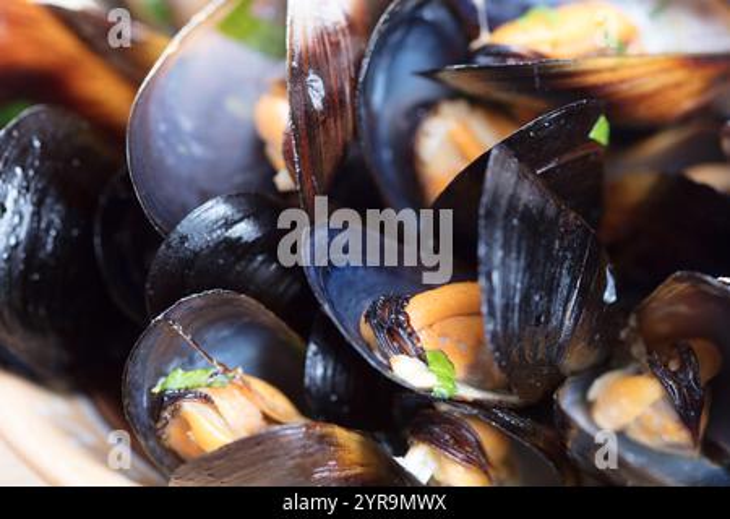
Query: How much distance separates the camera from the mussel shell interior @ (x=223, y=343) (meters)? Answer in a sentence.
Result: Relative to the camera, the mussel shell interior @ (x=223, y=343) sits at a depth of 0.276 metres.
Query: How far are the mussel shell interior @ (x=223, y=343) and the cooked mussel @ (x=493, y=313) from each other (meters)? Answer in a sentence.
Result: The actual distance between the mussel shell interior @ (x=223, y=343) and the cooked mussel @ (x=493, y=313) is close to 0.066 metres.
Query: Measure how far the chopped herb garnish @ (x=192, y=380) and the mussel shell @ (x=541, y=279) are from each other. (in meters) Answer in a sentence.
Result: The distance from the chopped herb garnish @ (x=192, y=380) to the mussel shell @ (x=541, y=279) is 0.075 metres.
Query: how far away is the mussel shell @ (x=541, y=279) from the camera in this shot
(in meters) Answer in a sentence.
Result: Seen from the camera, the mussel shell @ (x=541, y=279) lies at a depth of 0.250 metres.
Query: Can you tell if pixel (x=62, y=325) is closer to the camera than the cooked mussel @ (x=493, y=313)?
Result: No
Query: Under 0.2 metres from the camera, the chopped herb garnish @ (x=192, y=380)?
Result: No
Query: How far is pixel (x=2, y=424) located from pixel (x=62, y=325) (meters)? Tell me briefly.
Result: Pixel (x=2, y=424) and pixel (x=62, y=325) sit about 0.035 metres from each other.
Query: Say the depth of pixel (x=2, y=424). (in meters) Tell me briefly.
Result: Pixel (x=2, y=424) sits 0.266 metres from the camera.
